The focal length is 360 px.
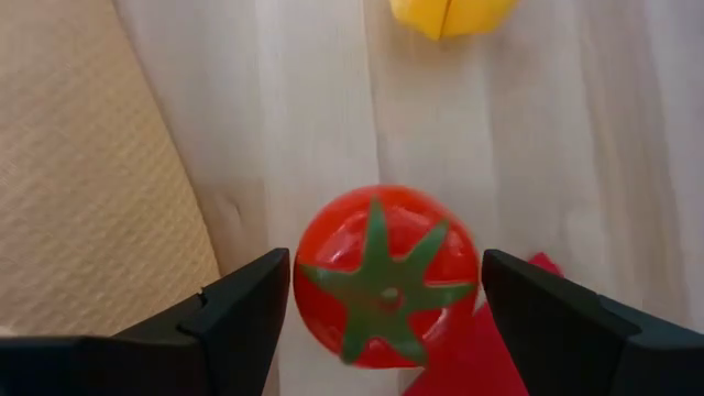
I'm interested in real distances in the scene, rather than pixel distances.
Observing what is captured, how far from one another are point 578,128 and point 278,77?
14.6 centimetres

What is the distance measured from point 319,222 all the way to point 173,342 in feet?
0.174

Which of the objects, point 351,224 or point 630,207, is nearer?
point 351,224

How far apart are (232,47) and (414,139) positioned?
91 millimetres

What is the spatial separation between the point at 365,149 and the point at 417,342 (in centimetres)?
8.9

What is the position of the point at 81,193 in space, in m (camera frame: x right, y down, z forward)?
(-0.087, -0.003, 0.112)

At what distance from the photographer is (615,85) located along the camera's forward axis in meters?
0.179

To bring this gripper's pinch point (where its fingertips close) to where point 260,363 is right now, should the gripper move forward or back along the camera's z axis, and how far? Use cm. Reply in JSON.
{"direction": "back", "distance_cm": 2.7}

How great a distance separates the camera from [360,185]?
0.514 feet

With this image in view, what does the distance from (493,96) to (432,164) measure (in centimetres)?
4.6

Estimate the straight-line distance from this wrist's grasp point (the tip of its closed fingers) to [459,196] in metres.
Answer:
0.068

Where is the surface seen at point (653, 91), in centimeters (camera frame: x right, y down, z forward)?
(15.4, -5.6, 18.1)

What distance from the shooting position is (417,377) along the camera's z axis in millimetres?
145

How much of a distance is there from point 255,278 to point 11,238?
75mm

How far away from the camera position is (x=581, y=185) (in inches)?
6.69

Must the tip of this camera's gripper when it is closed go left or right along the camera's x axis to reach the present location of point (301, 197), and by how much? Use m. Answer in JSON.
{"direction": "left", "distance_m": 0.033}

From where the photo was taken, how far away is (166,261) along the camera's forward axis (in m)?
0.125

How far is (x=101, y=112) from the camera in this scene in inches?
4.98

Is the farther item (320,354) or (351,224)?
(320,354)

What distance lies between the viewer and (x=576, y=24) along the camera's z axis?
0.593 ft

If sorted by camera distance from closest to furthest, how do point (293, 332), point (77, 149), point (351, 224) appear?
point (351, 224)
point (77, 149)
point (293, 332)

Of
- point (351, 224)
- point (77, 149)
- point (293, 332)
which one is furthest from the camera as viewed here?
point (293, 332)

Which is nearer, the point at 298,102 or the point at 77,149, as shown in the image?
the point at 77,149

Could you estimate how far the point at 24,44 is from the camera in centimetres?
11.5

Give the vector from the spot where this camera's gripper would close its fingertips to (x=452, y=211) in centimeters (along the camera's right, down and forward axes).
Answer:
(3.4, -1.4, 5.1)

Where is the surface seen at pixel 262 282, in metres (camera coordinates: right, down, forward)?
(-0.021, 0.019, 0.082)

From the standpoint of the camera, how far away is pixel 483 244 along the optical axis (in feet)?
0.526
